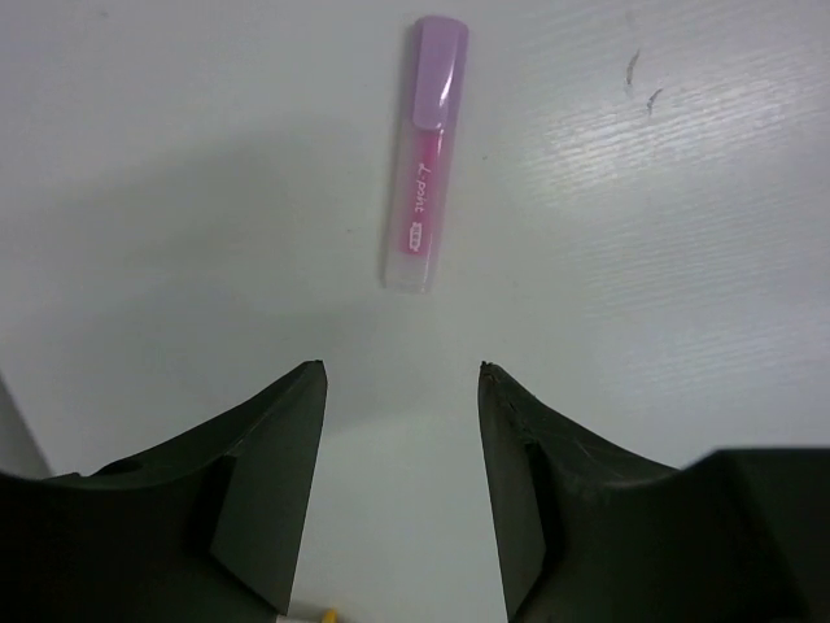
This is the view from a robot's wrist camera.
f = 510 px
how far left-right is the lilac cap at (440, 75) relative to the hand Right: 0.6 in
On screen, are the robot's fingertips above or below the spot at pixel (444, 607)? Above
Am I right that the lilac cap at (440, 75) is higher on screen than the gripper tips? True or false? True
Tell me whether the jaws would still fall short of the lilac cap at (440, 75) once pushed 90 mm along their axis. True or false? True
